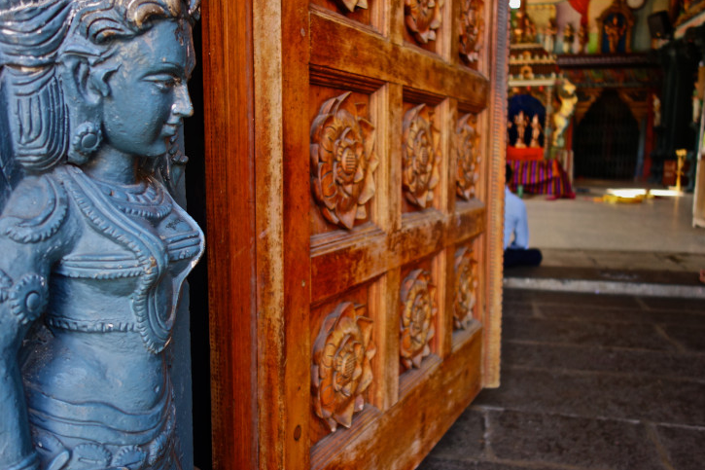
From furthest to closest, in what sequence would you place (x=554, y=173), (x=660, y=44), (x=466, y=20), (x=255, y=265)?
(x=660, y=44)
(x=554, y=173)
(x=466, y=20)
(x=255, y=265)

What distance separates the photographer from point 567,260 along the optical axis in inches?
182

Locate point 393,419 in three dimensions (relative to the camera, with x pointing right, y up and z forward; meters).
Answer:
(0.10, -0.46, 1.50)

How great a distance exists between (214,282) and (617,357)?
7.17ft

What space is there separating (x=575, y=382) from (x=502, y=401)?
1.23ft

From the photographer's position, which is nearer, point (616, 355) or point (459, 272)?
point (459, 272)

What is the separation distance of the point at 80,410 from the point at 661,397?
2165 millimetres

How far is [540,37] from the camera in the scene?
1521cm

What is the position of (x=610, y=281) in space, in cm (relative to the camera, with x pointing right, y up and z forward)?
(165, -30, 388)

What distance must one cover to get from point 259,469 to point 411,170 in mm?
801

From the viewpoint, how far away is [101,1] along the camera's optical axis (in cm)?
68

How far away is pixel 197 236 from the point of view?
2.84 ft

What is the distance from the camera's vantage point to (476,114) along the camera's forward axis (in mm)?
2060

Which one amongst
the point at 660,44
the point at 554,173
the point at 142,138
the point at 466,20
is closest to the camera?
the point at 142,138

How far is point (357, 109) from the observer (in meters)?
1.30

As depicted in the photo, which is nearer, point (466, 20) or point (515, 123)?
point (466, 20)

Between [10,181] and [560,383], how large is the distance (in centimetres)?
219

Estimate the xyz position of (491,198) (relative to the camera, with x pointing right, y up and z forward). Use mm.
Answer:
(502, 130, 2184)

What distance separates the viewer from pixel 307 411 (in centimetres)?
116

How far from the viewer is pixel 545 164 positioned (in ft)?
37.0

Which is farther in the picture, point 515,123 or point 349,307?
point 515,123

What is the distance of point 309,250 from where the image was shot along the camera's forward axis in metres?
1.12

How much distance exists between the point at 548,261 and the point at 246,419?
3850 mm
